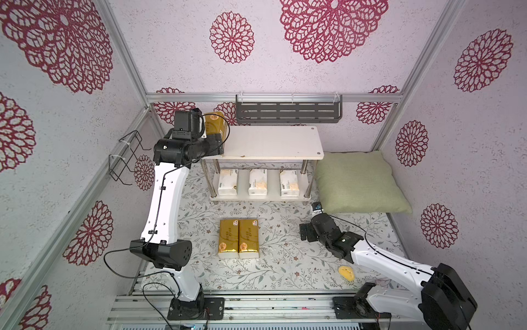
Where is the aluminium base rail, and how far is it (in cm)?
(370, 309), 64.4 cm
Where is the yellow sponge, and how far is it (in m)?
(347, 272), 0.819 m
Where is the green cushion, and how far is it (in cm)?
(346, 182), 98.4 cm
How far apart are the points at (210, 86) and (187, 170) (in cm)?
59.6
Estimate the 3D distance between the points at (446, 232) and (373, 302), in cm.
41.3
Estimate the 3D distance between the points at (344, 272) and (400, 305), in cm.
29.2
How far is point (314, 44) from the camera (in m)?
0.807
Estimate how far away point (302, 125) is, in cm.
110.4
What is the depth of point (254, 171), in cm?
104.2
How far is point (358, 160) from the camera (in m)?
1.122
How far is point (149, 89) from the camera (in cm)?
93.3
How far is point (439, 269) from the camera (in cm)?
44.4
